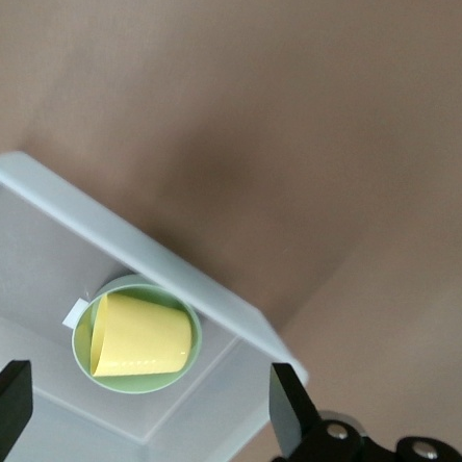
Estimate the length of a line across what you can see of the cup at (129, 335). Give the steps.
Actual size ≈ 11.1 cm
Edge pixels: (88, 308), (186, 373)
Apparent size = √((186 − 88)² + (373 − 308)²) = 118 px
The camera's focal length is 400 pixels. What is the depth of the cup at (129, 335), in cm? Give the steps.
Depth = focal length × actual size / apparent size = 400 × 11.1 / 118 = 37.6 cm
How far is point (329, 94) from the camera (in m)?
0.36
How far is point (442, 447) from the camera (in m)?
0.09
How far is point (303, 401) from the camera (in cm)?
12.0
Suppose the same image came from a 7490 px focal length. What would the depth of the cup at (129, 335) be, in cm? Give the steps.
Depth = focal length × actual size / apparent size = 7490 × 11.1 / 118 = 704.6 cm
